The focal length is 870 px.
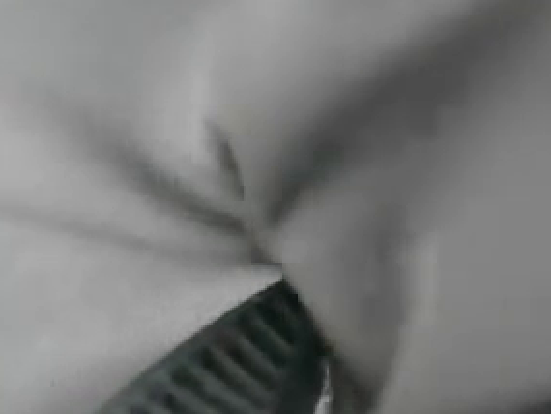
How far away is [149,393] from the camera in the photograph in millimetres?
103

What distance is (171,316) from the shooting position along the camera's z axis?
0.443 ft

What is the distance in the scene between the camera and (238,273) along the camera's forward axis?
13.1 centimetres

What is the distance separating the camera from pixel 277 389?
0.342 feet

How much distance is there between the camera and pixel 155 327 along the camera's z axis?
0.136 metres

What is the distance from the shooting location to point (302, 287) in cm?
12.1

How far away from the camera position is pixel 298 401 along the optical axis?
0.362ft

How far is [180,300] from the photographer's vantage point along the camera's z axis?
0.134m

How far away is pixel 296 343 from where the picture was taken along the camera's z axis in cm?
11.3
